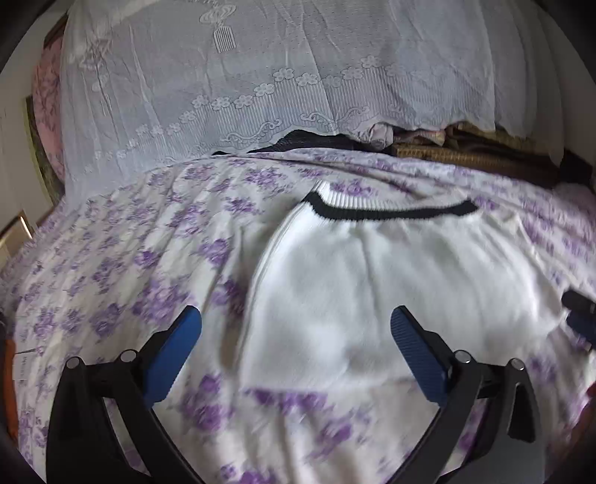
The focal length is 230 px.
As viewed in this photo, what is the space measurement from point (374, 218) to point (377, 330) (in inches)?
6.10

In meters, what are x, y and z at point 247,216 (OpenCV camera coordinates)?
(-0.067, -0.040, 0.313)

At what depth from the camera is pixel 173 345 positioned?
0.261 feet

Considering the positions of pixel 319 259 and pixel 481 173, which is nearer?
pixel 319 259

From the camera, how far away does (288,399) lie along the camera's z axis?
126 mm

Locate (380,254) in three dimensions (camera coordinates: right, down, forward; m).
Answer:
(0.088, 0.010, 0.227)

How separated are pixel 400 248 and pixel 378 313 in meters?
0.087

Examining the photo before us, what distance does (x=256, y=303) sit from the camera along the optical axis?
0.186m

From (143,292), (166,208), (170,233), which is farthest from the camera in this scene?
(166,208)

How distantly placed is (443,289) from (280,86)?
1.822ft

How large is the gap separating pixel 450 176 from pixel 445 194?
60 millimetres

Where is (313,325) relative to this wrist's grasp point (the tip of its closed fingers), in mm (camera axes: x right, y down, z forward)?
(14, 29, 44)

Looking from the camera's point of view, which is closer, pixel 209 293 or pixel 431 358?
pixel 431 358

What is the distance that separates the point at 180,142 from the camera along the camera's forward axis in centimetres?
56.6

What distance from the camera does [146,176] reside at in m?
0.532

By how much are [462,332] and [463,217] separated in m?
0.183

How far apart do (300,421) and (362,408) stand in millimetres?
40

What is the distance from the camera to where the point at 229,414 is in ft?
0.389

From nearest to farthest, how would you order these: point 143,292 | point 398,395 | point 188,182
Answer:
1. point 398,395
2. point 143,292
3. point 188,182

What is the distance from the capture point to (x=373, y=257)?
0.735 ft

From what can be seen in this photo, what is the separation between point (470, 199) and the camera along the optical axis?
28.6 cm

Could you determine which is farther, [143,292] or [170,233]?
[170,233]

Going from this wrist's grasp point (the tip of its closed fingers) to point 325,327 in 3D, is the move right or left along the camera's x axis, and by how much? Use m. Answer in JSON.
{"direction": "right", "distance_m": 0.024}

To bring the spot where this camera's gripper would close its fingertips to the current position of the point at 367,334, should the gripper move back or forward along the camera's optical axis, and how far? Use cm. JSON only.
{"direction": "forward", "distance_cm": 3.1}

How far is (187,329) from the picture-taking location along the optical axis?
0.094 metres

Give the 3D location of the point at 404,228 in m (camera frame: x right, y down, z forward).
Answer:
(0.128, -0.020, 0.247)

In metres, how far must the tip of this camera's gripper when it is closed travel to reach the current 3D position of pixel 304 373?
0.056
